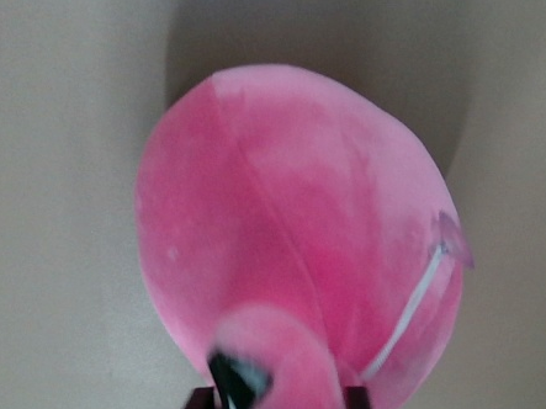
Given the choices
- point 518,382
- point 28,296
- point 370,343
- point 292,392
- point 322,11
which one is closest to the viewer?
point 292,392

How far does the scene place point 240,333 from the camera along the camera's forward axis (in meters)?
0.13

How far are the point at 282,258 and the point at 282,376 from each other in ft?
0.14

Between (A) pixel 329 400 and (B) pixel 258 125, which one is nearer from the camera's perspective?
(A) pixel 329 400

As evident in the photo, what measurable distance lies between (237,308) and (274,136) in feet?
0.24

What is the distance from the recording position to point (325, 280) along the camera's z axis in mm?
164

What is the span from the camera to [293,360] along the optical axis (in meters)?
0.13

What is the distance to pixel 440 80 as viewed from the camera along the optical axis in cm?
26.6

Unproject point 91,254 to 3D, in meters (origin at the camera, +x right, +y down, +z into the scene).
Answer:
(-0.114, 0.032, 0.309)

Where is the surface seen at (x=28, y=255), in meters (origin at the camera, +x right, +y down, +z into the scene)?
(-0.151, 0.032, 0.306)

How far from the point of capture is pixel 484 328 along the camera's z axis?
1.200 feet

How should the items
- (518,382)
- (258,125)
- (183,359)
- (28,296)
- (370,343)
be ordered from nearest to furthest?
(370,343)
(258,125)
(28,296)
(183,359)
(518,382)

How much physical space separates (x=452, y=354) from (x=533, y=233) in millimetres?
123

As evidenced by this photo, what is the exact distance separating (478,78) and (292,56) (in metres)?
0.11

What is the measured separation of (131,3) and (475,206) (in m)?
0.23

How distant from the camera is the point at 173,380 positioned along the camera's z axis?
37.0 centimetres

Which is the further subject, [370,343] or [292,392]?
[370,343]

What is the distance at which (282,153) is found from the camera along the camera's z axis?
18.4cm

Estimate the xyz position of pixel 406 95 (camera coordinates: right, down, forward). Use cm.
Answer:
(7.6, -6.2, 27.0)

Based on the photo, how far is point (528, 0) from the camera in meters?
0.25

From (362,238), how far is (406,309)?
0.112 ft

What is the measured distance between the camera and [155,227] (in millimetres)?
194

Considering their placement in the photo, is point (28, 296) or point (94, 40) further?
point (28, 296)
